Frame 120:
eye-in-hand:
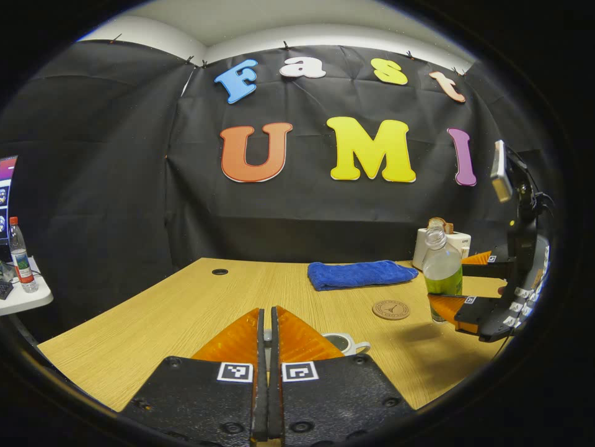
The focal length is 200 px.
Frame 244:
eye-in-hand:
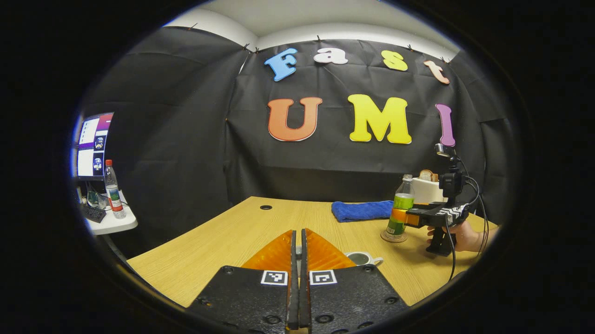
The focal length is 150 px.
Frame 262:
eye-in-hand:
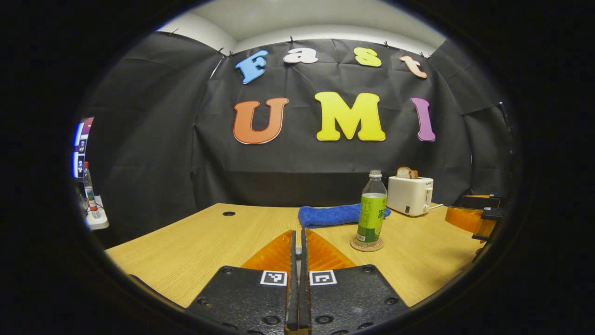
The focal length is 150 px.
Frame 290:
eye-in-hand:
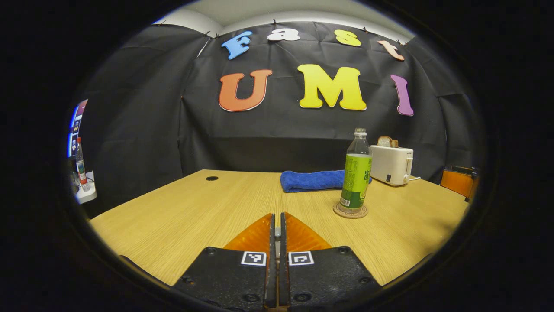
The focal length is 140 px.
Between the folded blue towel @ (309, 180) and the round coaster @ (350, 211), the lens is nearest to the round coaster.
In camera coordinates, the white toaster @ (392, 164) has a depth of 38.1 centimeters.
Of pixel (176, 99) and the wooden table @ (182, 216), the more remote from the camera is pixel (176, 99).
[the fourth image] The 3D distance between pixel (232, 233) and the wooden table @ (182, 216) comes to 13.2 centimeters.
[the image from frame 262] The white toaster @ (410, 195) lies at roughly 42.9 centimeters from the camera.
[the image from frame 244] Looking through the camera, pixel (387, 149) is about 64.4 centimeters away.
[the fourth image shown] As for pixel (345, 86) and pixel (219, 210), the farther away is pixel (345, 86).
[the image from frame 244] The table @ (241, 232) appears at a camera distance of 38.6 centimeters.
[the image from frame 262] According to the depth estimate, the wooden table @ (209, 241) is 29.9 centimeters from the camera.
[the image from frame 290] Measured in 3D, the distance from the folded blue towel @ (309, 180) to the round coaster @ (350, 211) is 22.1 centimeters.
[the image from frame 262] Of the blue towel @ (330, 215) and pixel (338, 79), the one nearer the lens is the blue towel @ (330, 215).
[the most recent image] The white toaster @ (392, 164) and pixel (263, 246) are 53.1 centimeters apart.
